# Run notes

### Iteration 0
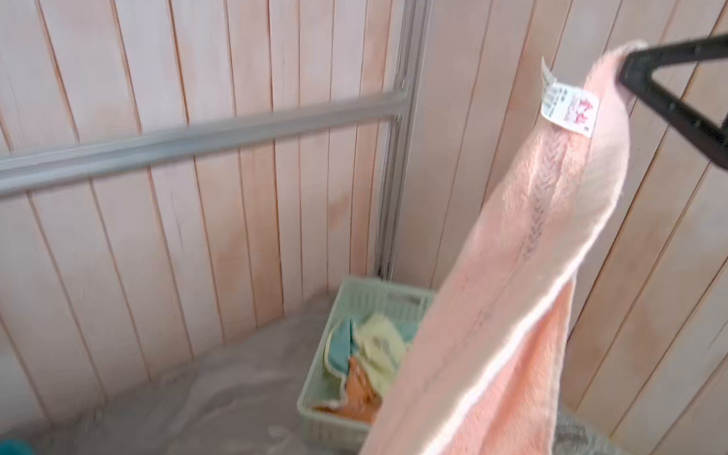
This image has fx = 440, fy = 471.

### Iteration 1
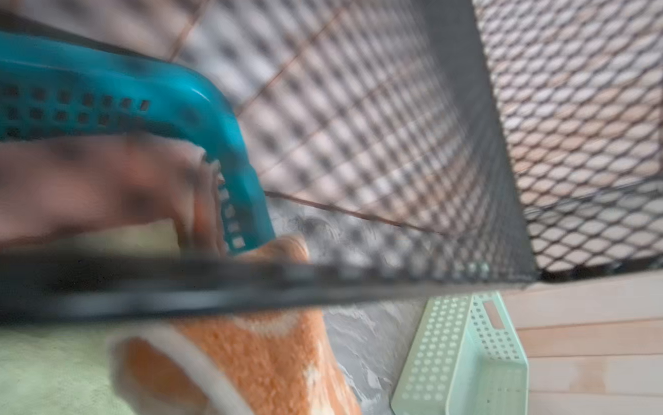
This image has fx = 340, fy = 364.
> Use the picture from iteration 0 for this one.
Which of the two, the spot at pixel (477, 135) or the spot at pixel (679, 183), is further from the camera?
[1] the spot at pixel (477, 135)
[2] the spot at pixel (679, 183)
1
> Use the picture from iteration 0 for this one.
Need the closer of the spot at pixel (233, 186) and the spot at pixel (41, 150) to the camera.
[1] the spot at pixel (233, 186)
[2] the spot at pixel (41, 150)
2
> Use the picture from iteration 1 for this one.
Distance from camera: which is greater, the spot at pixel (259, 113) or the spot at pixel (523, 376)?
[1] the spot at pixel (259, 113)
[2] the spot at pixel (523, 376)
2
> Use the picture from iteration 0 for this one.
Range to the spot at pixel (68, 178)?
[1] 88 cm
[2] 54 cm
2
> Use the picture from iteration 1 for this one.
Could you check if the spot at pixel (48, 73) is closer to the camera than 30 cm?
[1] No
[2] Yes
2
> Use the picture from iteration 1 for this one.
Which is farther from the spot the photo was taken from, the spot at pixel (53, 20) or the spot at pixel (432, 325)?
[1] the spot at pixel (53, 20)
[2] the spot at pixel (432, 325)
2
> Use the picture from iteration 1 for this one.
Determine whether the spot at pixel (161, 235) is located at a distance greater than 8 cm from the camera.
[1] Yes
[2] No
1
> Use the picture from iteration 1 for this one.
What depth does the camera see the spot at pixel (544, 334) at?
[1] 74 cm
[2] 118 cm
1
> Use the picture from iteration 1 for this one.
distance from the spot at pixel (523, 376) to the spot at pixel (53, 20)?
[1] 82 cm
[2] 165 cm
1
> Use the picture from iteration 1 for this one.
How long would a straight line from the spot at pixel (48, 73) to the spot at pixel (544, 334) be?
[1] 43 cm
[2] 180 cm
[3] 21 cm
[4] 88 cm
4
